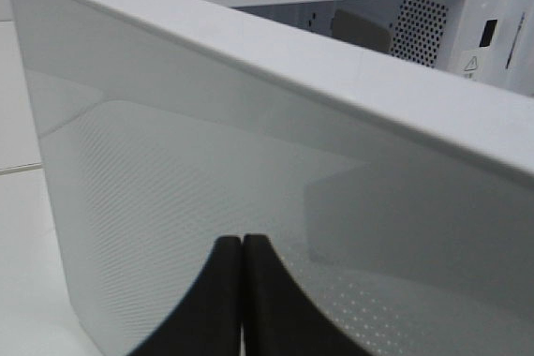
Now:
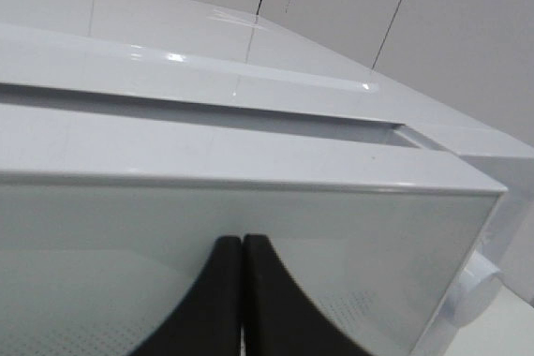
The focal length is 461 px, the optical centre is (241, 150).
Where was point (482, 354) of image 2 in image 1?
out of view
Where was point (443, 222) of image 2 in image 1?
out of view
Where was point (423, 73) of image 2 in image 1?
out of view
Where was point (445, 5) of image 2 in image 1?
out of view
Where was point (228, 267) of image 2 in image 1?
on the gripper
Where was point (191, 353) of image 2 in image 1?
on the gripper
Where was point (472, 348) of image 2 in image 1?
out of view
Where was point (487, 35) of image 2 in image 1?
out of view
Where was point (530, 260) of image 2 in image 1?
out of view
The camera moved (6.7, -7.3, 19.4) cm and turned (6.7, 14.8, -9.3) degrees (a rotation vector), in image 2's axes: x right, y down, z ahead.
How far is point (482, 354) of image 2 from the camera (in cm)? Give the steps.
Match in image 1: out of view, so can't triangulate
Depth ≈ 47.2 cm
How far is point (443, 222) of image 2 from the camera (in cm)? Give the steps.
Match in image 1: out of view, so can't triangulate
Depth ≈ 15.3 cm
